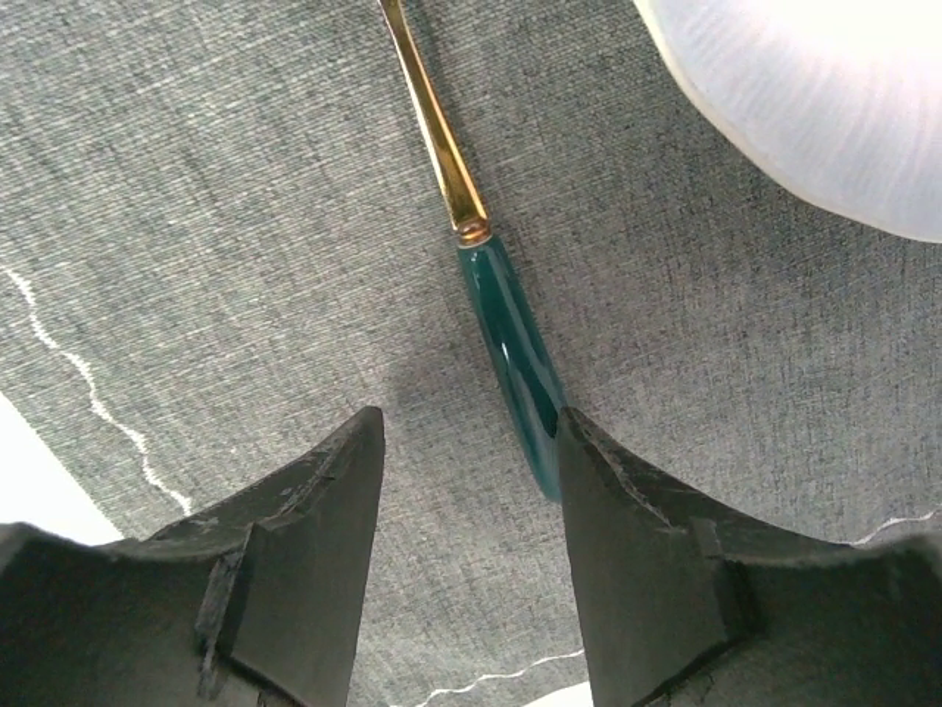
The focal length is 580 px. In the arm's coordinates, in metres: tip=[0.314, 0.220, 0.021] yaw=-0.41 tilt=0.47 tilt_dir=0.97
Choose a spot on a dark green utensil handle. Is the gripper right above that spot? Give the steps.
Dark green utensil handle: pixel (532, 389)
Going straight down, the gripper lands at: (464, 397)
Gap right in the picture: about 0.017 m
Gap up in the picture: about 0.005 m
Picture right, in the arm's axes = (cos(yaw), sin(yaw)) = (cos(-0.41), sin(-0.41)) = (0.917, -0.399)
Picture up, in the arm's axes = (-sin(yaw), cos(yaw)) = (0.399, 0.917)
Move = gap right * picture right + gap up * picture up = 0.017 * (0.917, -0.399) + 0.005 * (0.399, 0.917) = (0.018, -0.002) m
Goal = tip + move = (0.314, 0.220) + (0.018, -0.002) = (0.332, 0.218) m
Distance to move = sqrt(0.018^2 + (-0.002)^2) = 0.018 m
Lined up (within 0.02 m)? 0.018 < 0.02, so yes
